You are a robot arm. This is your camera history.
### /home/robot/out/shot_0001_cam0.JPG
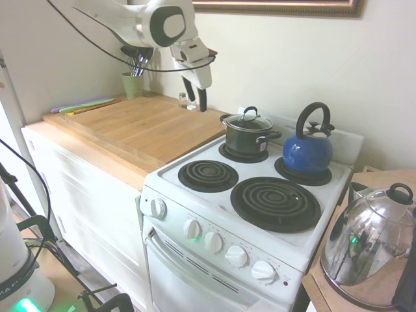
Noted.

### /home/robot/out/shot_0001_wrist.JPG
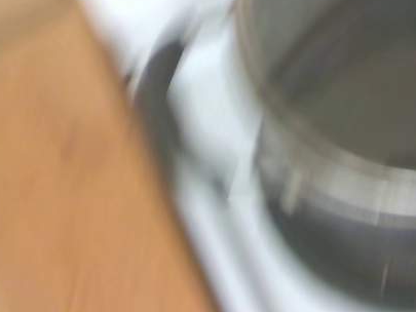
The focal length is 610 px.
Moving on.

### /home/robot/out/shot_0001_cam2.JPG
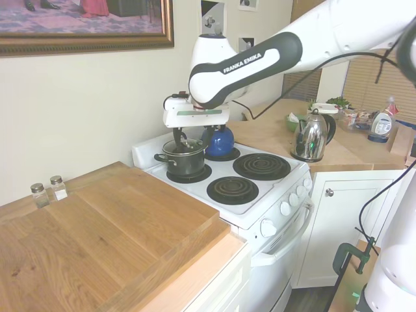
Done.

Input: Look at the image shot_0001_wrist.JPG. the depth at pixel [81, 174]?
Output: about 35.8 cm
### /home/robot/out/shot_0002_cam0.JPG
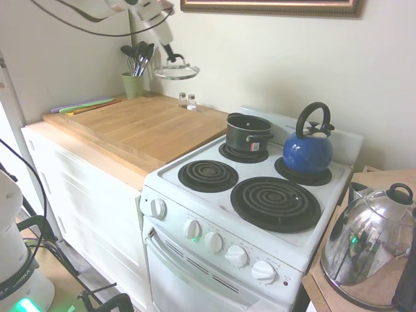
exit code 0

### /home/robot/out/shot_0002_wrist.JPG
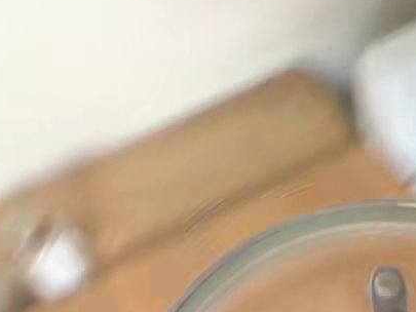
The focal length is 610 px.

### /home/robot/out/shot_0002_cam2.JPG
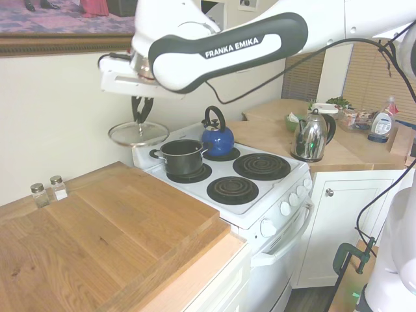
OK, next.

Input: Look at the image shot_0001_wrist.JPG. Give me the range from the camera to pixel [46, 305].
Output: about 33.5 cm
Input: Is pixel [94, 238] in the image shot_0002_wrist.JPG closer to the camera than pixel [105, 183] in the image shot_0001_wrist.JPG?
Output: nope
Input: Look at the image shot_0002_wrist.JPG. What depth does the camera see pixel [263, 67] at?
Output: about 58.2 cm
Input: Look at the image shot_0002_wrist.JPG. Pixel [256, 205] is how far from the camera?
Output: about 51.7 cm
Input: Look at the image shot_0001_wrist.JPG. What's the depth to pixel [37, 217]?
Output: about 35.3 cm
